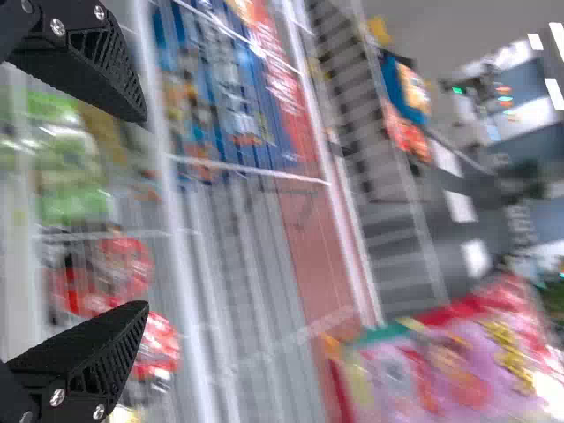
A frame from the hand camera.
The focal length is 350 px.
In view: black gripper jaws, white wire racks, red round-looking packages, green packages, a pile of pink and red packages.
Q: Can you tell how far the spot at 465,22 is from the camera (millimeters)? Digits only.
A: 1626
Q: Which one's further back, the spot at 479,359 or the spot at 149,158?
A: spot at 149,158
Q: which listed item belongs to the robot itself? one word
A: Gripper
Q: So which is further, the spot at 429,14 or the spot at 169,52?
A: spot at 429,14
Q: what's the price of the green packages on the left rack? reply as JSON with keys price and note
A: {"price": null, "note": "can't tell from the photo"}
Q: Work out how far the snack bag at pixel 450,366 is from the camera's viewpoint. [millimeters] Digits only.
A: 299
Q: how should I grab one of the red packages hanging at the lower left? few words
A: gently, by an edge, avoid crushing
